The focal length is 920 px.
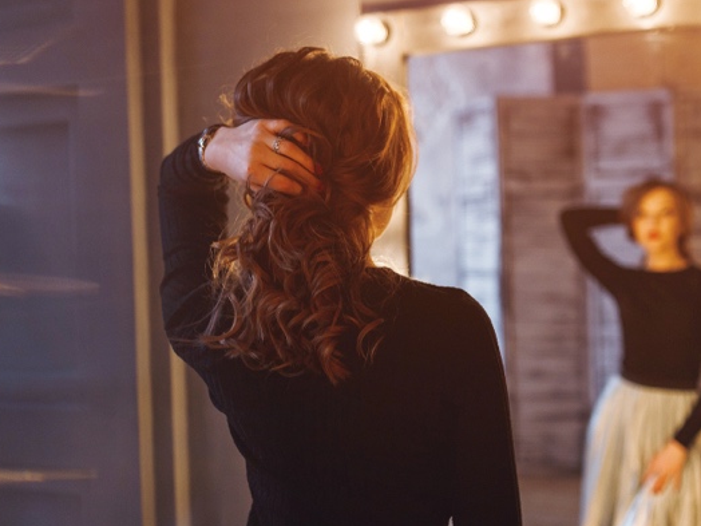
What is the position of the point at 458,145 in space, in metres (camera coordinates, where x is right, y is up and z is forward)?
(0.16, 0.18, 1.38)

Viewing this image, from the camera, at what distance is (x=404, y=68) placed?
4.53ft

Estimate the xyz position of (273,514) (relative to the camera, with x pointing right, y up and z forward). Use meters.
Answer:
(-0.07, -0.24, 0.89)

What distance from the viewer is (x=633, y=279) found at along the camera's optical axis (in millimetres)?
1306

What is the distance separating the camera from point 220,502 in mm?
1504

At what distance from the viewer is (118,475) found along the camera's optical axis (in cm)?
148

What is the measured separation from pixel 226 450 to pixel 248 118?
2.55 feet

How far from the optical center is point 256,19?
1475 mm

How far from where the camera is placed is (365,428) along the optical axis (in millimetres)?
822

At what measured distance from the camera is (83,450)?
4.91 feet

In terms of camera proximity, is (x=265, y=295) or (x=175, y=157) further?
(x=175, y=157)

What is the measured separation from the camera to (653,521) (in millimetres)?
1260

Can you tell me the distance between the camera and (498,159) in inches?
54.9

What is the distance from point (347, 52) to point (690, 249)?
58cm

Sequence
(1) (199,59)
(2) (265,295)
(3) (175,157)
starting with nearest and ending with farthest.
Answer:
1. (2) (265,295)
2. (3) (175,157)
3. (1) (199,59)

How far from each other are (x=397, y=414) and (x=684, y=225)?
0.63 meters

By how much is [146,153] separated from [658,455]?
903 millimetres

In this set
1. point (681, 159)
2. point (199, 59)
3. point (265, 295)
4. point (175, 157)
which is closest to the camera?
point (265, 295)

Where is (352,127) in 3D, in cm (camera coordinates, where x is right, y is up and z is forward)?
(0, 12, 82)

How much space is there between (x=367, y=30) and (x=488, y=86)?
0.20 m

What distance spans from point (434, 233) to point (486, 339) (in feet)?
1.90

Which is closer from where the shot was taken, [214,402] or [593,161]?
[214,402]
